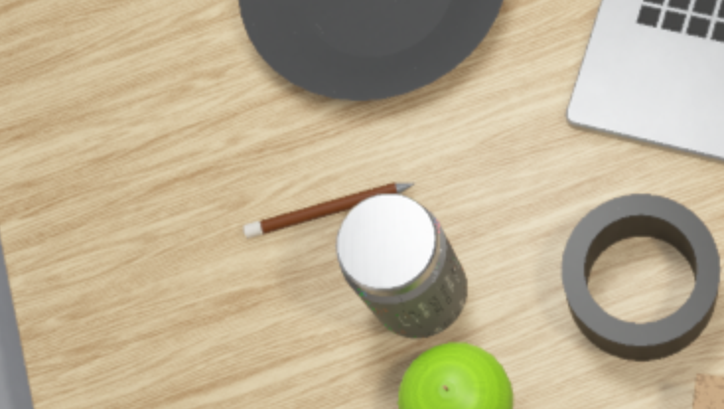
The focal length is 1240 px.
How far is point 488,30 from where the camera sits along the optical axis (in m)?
0.93

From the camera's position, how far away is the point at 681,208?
82.2 cm

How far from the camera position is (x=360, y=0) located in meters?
0.98

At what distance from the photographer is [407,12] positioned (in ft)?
3.18
